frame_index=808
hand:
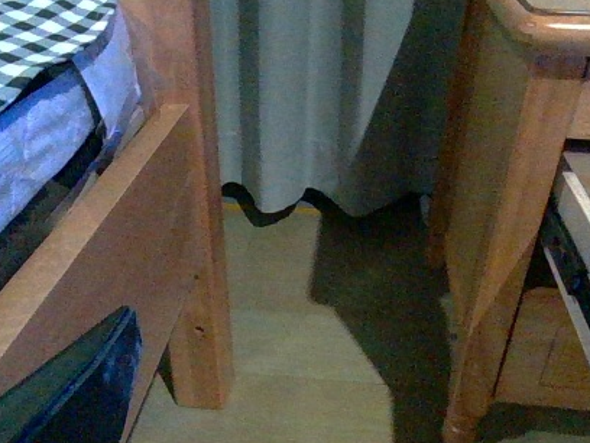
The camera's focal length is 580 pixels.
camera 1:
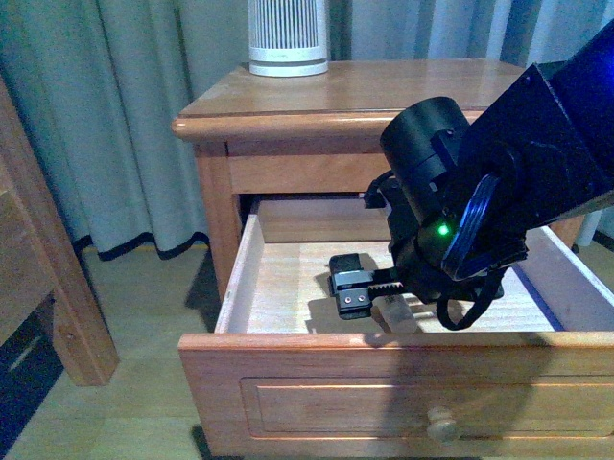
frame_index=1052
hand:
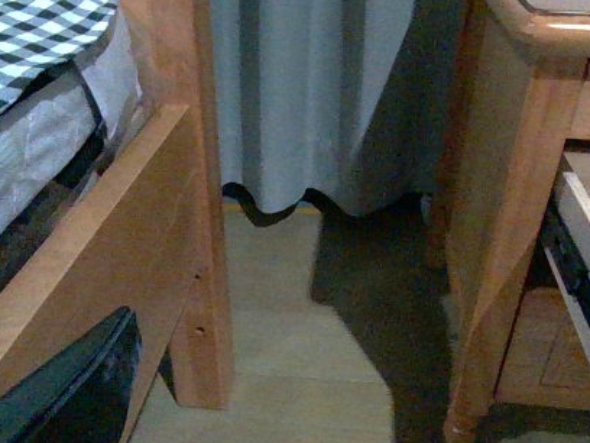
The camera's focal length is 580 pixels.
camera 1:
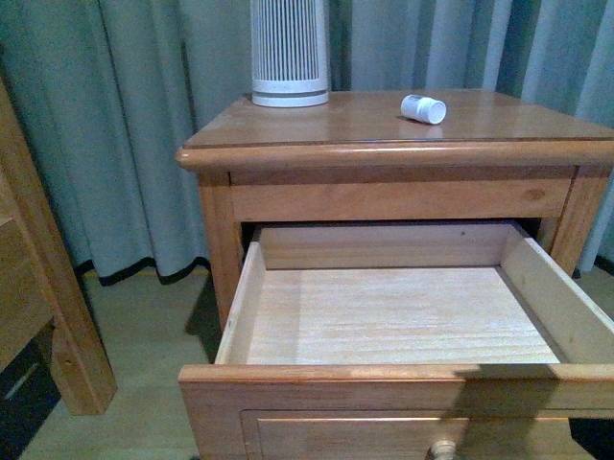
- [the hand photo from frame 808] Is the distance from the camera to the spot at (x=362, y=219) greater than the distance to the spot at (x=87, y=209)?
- yes
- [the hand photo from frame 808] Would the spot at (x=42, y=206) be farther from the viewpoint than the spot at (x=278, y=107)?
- no
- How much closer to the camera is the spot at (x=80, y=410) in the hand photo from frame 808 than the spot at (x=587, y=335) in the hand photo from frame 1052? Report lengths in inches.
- 11 in
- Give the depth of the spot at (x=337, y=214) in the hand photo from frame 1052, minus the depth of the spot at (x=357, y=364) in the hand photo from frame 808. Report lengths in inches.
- 13 in
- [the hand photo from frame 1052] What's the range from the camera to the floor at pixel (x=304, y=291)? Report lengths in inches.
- 35 in
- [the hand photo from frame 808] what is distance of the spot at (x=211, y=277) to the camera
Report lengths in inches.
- 23 in
